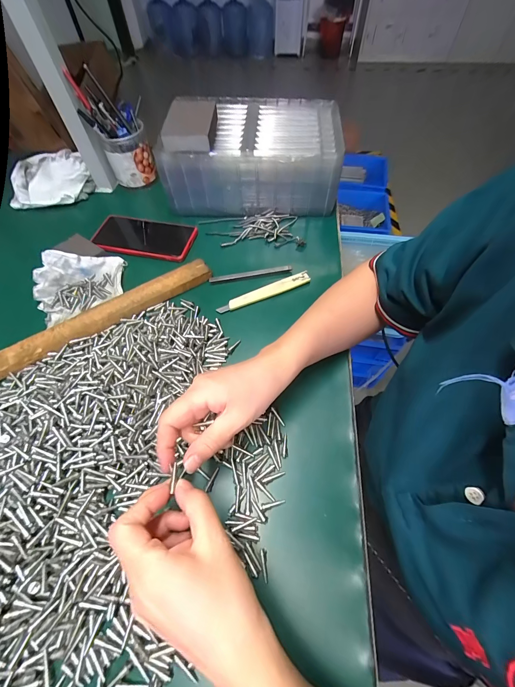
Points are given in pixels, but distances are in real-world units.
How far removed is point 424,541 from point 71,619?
0.942ft

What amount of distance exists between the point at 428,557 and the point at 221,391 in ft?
0.629

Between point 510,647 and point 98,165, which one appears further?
point 98,165

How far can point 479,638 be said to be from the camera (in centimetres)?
17.0

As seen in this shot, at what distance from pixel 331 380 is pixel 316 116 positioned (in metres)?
0.424

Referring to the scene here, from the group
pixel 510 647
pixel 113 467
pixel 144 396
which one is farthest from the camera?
pixel 144 396

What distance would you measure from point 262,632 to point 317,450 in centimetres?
15.5

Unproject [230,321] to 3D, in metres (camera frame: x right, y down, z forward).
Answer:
(-0.038, -0.031, 0.403)

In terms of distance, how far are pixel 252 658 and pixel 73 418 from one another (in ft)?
0.837

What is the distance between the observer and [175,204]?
48.1 cm

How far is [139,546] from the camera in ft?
0.599

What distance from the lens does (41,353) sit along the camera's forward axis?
36.3cm

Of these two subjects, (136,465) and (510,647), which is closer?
(510,647)

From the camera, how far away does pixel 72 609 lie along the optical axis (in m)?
0.240

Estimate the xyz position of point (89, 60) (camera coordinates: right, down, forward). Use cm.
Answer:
(-111.9, -188.2, 192.2)

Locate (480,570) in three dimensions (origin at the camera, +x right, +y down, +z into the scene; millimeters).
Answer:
(137, 139, 177)

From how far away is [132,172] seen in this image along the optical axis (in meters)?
0.515

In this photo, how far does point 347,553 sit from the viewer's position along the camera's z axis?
0.258 m

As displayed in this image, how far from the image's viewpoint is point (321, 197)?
0.469 meters

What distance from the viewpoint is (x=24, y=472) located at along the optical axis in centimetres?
27.6

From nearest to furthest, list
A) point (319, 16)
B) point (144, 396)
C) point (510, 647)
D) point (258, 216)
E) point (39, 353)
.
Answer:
point (510, 647) < point (144, 396) < point (39, 353) < point (258, 216) < point (319, 16)

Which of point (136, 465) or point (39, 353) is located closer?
point (136, 465)

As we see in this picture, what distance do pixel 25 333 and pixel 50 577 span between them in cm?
55.2
